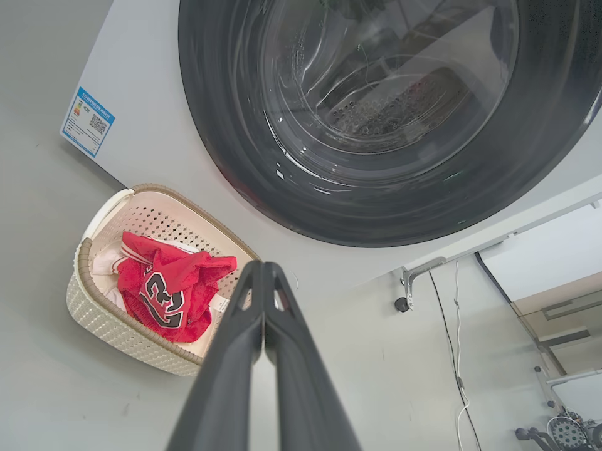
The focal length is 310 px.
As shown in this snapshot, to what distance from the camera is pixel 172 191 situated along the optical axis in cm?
45.0

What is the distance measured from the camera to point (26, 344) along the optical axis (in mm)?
328

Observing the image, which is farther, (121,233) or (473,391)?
(473,391)

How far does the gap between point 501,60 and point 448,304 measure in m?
1.723

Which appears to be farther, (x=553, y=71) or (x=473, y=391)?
(x=473, y=391)

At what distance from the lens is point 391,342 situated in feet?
3.538

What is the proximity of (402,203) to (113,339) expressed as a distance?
0.417 meters

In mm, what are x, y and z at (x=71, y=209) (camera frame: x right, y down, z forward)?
(-369, -27, 456)

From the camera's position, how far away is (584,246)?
290.9 centimetres

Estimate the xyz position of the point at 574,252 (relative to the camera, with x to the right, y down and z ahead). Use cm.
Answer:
(247.9, 25.1, 296.1)

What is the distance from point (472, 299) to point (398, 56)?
94.30 inches

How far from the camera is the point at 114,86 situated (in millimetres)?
415

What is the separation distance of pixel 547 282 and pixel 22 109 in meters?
4.038

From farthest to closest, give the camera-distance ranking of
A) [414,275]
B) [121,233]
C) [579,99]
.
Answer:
[414,275] > [121,233] > [579,99]

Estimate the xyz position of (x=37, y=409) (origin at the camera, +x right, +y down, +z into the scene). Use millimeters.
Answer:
(-305, 214, 305)

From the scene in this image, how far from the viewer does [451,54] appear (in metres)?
0.380

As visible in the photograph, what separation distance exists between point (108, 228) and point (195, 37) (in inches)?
10.42

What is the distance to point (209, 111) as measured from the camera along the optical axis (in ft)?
1.283

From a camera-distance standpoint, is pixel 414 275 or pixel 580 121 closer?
pixel 580 121

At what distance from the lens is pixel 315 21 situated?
1.272 ft

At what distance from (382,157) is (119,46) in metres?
0.387

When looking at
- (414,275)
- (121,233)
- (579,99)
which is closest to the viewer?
(579,99)

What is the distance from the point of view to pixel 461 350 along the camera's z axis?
1.601m
